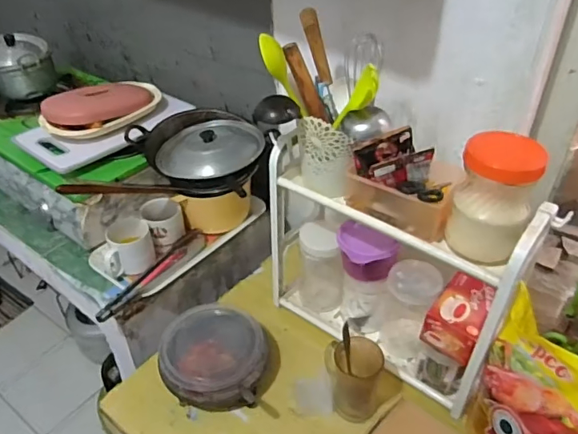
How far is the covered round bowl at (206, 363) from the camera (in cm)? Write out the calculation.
Edge pixels: (157, 356), (269, 356)
True size ≈ 19.5 cm
Size in the image = 269 - 157 = 112 px
Focal length ≈ 500 px
Depth = focal length · true size / size in the image = 500 · 19.5 / 112 = 87.1 cm
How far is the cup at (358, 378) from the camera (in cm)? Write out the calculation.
Edge pixels: (359, 335), (346, 420)
True size ≈ 14.0 cm
Size in the image = √((359 - 346)² + (420 - 335)²) = 86 px
Depth = focal length · true size / size in the image = 500 · 14.0 / 86 = 81.4 cm
